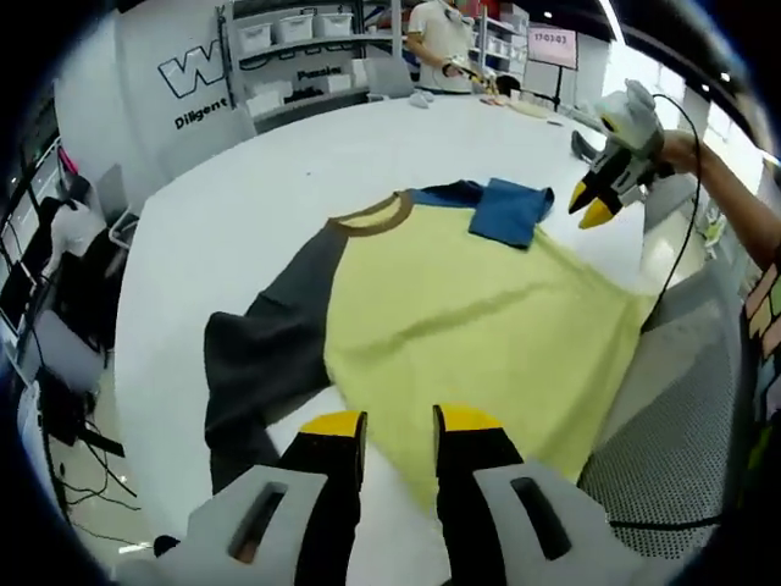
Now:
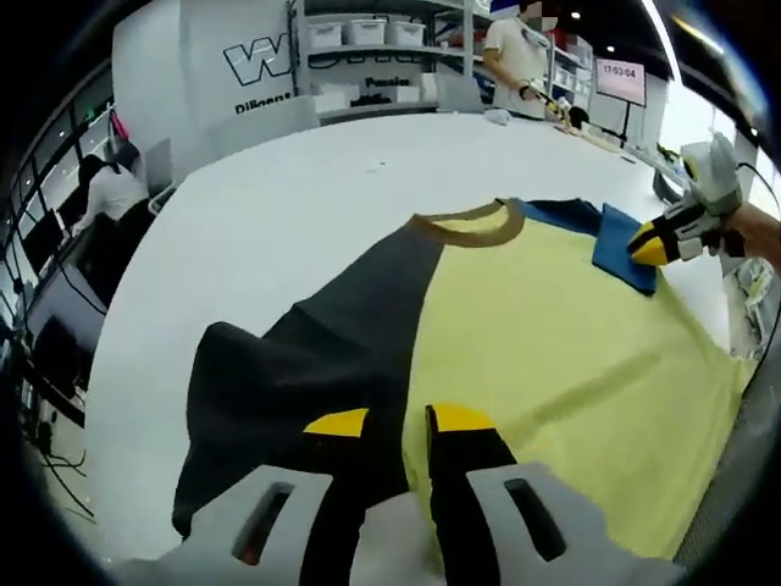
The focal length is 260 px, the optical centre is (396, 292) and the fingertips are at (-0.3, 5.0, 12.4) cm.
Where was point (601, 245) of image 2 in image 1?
[479, 216]
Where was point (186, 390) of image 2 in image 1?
[202, 358]
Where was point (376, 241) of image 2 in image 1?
[305, 241]
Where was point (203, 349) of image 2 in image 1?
[211, 330]
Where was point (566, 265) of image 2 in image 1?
[447, 236]
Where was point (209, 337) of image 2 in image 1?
[214, 321]
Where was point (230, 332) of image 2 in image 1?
[226, 315]
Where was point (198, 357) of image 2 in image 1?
[207, 336]
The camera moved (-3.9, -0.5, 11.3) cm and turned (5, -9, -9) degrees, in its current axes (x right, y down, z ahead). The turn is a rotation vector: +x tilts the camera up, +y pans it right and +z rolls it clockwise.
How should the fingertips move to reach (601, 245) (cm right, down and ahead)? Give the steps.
In image 1: (479, 216)
Lens distortion: too large to triangulate
Depth by eye ≈ 21.5 cm
Right of the camera ≈ 22.4 cm
Down from the camera ≈ -5.1 cm
From the fingertips = (right, down, depth) - fingertips = (22.4, -5.1, 21.5) - (-0.3, 5.0, 12.4) = (22.7, -10.1, 9.1) cm
Between the fingers? no
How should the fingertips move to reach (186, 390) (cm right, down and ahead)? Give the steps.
In image 1: (202, 358)
Lens distortion: too large to triangulate
Depth by eye ≈ 13.0 cm
Right of the camera ≈ -15.1 cm
Down from the camera ≈ 7.0 cm
From the fingertips = (right, down, depth) - fingertips = (-15.1, 7.0, 13.0) - (-0.3, 5.0, 12.4) = (-14.8, 2.0, 0.6) cm
Between the fingers? no
